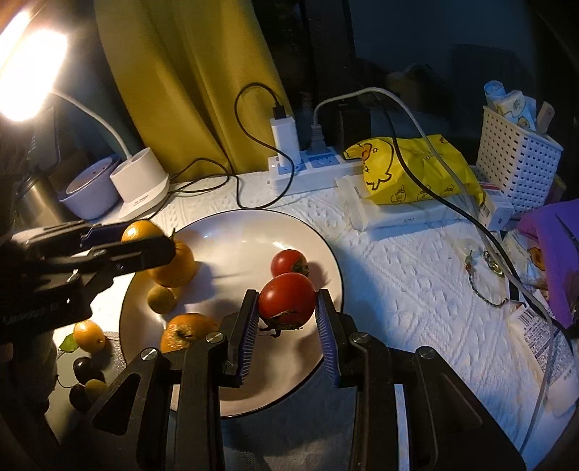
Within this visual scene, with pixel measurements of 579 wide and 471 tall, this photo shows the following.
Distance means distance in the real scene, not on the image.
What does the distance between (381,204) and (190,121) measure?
0.27m

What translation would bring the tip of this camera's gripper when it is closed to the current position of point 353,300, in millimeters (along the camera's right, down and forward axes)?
(49, 10, 26)

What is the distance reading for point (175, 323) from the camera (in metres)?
0.12

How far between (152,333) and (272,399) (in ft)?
0.39

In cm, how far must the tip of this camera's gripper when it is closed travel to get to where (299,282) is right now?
2.1

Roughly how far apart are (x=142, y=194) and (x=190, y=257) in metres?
0.23

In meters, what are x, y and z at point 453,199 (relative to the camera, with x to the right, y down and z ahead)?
(0.173, -0.039, 0.180)

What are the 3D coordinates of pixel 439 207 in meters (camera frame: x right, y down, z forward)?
(0.151, -0.029, 0.181)

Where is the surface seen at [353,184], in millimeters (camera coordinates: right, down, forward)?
(72, -58, 231)

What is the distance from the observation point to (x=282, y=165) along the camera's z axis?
0.885ft

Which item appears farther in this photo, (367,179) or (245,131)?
(245,131)

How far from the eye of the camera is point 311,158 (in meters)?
0.28

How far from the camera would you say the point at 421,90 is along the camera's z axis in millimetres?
294

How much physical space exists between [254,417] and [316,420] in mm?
37

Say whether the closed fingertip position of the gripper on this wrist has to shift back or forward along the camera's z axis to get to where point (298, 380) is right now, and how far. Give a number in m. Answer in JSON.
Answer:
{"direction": "back", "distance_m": 0.031}

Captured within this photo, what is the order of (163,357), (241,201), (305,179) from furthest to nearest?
(241,201)
(305,179)
(163,357)

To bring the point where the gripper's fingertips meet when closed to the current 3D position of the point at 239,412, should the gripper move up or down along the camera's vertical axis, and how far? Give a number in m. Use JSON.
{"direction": "down", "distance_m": 0.053}

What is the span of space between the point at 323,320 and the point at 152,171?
35.1 centimetres

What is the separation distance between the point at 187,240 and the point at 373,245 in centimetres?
17.5

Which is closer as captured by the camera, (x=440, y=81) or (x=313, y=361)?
(x=313, y=361)

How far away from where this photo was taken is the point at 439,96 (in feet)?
0.96

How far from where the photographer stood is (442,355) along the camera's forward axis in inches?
4.24

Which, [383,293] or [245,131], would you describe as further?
[245,131]

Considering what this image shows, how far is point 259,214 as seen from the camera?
0.20 m

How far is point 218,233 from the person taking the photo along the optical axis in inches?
8.23

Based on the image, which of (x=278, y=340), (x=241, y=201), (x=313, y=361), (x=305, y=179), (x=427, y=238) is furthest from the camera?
(x=241, y=201)

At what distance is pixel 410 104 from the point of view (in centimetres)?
31.8
